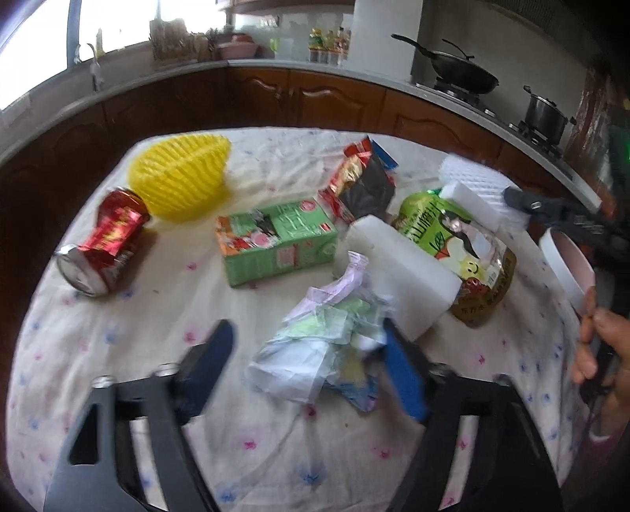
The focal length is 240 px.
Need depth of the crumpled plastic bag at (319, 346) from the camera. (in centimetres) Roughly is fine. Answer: 10
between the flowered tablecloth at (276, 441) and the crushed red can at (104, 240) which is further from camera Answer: crushed red can
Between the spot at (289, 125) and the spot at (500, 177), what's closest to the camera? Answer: spot at (500, 177)
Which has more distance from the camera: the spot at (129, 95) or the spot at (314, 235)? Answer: spot at (129, 95)
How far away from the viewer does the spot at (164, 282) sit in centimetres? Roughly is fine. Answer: 17
